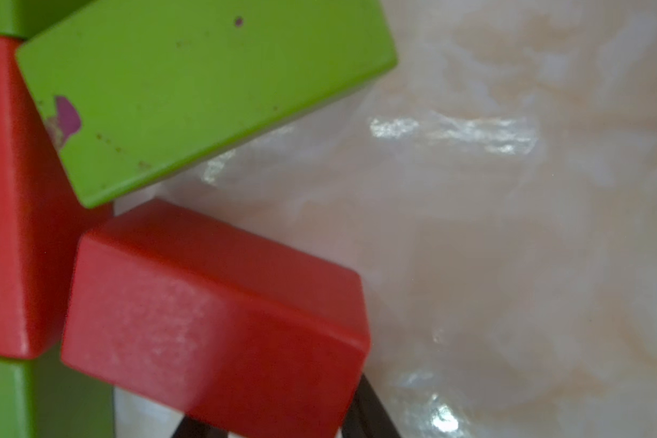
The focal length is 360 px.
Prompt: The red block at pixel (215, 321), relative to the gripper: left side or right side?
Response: Left.

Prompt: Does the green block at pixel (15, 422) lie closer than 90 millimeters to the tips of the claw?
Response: Yes.

